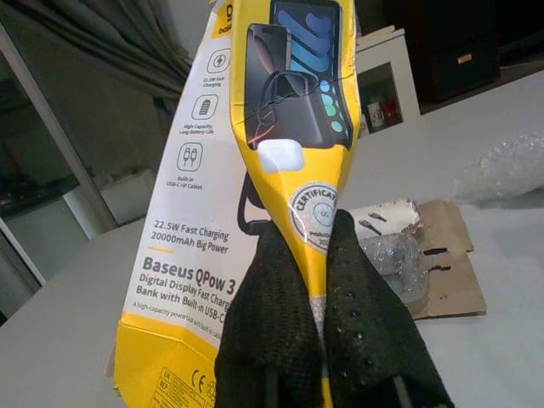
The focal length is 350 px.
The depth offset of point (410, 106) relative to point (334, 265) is 43.4 inches.
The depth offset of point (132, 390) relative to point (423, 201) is -10.5 inches.
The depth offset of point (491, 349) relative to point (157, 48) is -41.2 inches.
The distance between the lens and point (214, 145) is 5.6 inches.
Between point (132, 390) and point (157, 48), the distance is 52.8 inches.
